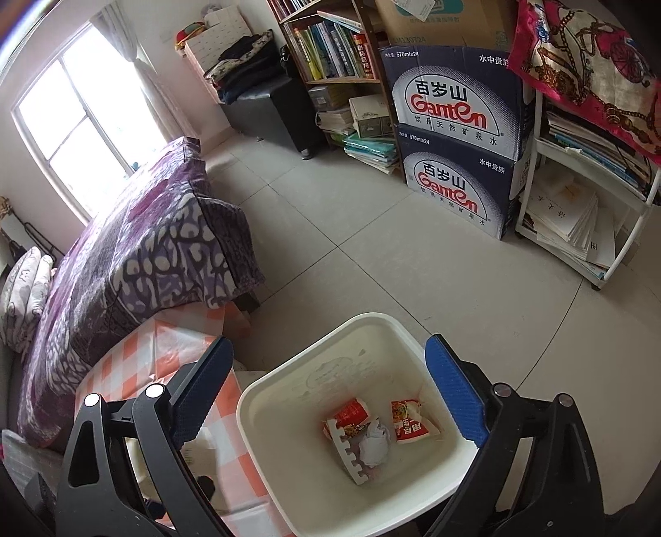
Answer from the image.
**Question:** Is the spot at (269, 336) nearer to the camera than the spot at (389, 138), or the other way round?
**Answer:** It's the spot at (269, 336).

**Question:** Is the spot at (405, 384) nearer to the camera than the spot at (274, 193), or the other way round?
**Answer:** It's the spot at (405, 384).

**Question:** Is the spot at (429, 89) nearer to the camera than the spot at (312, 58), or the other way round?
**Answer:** It's the spot at (429, 89).

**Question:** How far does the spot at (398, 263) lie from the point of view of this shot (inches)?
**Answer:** About 25 inches.

